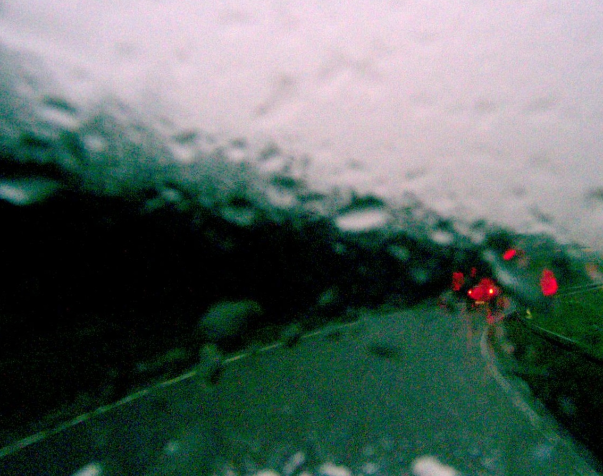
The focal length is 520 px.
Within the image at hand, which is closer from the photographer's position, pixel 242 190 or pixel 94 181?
pixel 94 181

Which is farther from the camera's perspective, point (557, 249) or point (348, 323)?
point (348, 323)

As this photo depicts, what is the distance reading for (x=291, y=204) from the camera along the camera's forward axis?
31.2 meters

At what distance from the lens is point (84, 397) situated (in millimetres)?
6760

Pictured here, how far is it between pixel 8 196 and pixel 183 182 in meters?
9.66

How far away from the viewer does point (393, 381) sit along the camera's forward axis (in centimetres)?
748

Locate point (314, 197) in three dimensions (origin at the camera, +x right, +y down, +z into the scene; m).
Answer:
(0.89, -2.35, 31.69)

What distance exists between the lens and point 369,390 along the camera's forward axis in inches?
281

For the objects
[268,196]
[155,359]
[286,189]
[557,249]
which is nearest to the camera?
[155,359]

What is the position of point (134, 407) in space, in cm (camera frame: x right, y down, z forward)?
(-193, 198, 619)

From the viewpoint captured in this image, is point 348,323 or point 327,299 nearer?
point 348,323

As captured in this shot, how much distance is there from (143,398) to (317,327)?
11.0 m

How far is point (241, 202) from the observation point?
29415 millimetres

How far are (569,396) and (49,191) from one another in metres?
19.6

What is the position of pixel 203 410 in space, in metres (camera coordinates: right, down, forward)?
(-1.11, 1.97, 5.98)

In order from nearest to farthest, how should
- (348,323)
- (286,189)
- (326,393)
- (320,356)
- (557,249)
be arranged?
1. (326,393)
2. (320,356)
3. (557,249)
4. (348,323)
5. (286,189)

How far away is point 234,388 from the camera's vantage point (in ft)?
23.7

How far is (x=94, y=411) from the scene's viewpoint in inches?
241

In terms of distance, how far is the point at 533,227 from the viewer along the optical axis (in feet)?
39.3

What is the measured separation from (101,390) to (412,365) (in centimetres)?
523

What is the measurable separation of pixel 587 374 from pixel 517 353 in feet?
11.6

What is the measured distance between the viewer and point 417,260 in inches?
1950

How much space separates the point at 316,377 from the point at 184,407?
259 centimetres
